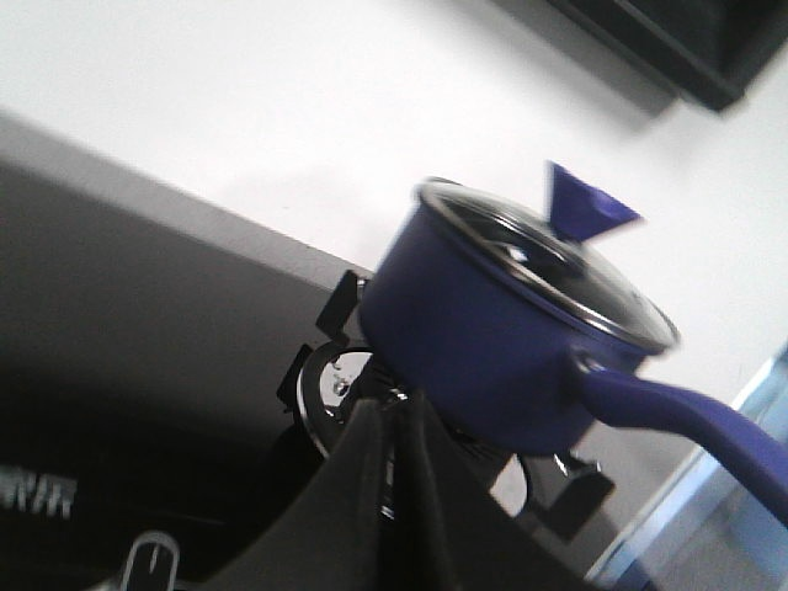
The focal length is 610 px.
What is the projected distance from the fingertips to the pot near x=491, y=334 along the approach direction (inches)? Roughly is fine.
6 inches
How much do the fingers need to go left or right to get in line with the pot near x=491, y=334 (inches)? Roughly is fine.
2 inches right
